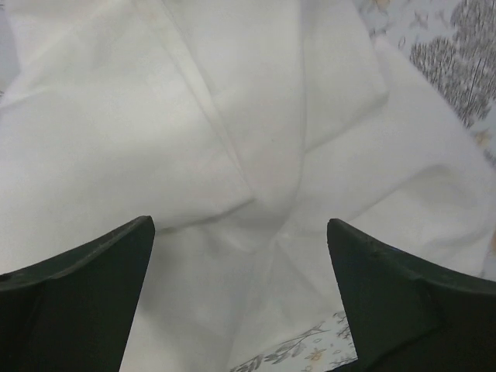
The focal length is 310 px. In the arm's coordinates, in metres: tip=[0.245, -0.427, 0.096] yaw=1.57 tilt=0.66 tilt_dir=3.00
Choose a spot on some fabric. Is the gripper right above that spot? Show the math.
Fabric: pixel (195, 104)
Where the gripper would land: (230, 192)
Gap right in the image: about -0.023 m
Gap up in the image: about 0.060 m
Image right, in the arm's axes = (cos(yaw), sin(yaw)) = (cos(1.57), sin(1.57)) = (0.001, 1.000)
Image up, in the arm's axes = (-sin(yaw), cos(yaw)) = (-1.000, 0.001)
Move = gap right * image right + gap up * image up = -0.023 * (0.001, 1.000) + 0.060 * (-1.000, 0.001) = (-0.060, -0.023) m
New position = tip + move = (0.245, -0.427) + (-0.060, -0.023) = (0.185, -0.450) m
Length of the move = sqrt((-0.060)^2 + (-0.023)^2) = 0.064 m
Lined up (within 0.02 m)? 0.064 >= 0.02, so no
